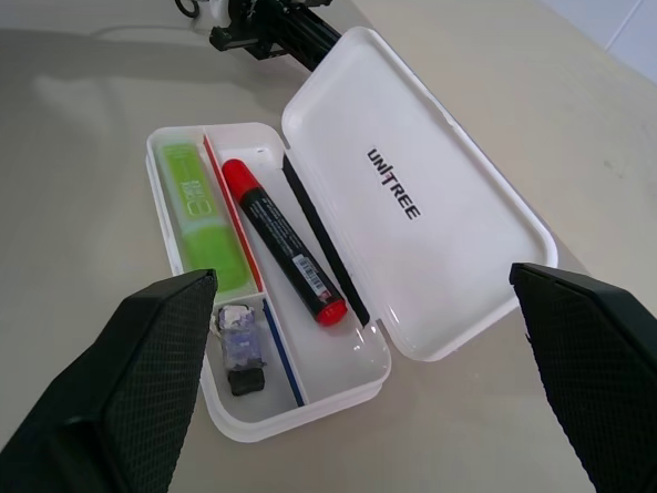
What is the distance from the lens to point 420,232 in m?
0.246

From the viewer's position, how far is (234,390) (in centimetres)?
19.7

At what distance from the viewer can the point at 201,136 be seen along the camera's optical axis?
29.8cm

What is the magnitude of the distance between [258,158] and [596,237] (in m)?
0.300

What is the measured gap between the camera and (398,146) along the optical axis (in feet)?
0.860

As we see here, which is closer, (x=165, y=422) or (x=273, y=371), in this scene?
(x=165, y=422)

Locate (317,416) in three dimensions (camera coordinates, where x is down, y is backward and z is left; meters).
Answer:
(0.078, -0.201, 0.005)

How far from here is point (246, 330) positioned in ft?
0.671

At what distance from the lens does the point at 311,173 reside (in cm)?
30.2

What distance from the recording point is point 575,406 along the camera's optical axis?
76 mm

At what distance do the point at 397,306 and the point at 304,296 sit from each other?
0.175ft

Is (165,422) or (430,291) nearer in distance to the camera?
(165,422)

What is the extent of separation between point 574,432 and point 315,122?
0.267m

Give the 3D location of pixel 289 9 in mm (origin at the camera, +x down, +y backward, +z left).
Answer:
(-177, -326, 29)

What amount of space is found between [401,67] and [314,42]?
90 mm

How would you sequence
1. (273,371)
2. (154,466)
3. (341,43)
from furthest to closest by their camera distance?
(341,43) > (273,371) > (154,466)

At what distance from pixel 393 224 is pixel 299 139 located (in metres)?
0.104

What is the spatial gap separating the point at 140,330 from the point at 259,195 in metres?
0.200

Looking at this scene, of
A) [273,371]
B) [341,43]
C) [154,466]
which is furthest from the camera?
[341,43]

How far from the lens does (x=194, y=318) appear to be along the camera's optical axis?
88 millimetres

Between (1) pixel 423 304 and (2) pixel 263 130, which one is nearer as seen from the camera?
(1) pixel 423 304

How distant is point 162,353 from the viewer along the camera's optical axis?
0.071 meters

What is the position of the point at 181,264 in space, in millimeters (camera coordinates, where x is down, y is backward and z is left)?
(10, -238, 80)
